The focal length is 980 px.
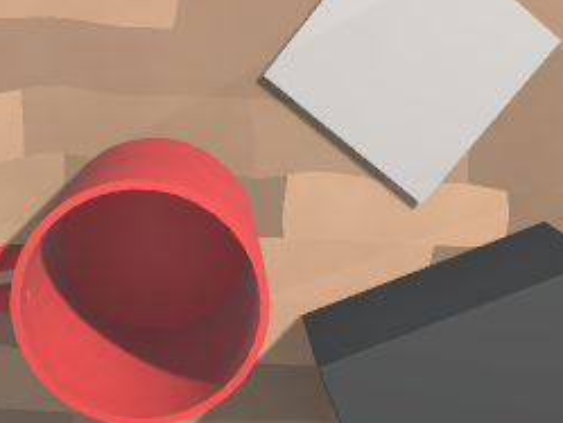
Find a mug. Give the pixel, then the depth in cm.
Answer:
(132, 286), 40.5 cm

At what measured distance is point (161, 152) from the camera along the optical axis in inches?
14.14

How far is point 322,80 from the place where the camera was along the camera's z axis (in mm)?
393

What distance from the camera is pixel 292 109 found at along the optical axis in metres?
0.399

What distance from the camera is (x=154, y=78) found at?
392 mm

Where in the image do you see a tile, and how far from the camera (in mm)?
(412, 53), 393 mm

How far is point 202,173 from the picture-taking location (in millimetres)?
345

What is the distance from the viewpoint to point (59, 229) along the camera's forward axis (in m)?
0.390

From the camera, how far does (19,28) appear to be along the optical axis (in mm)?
384
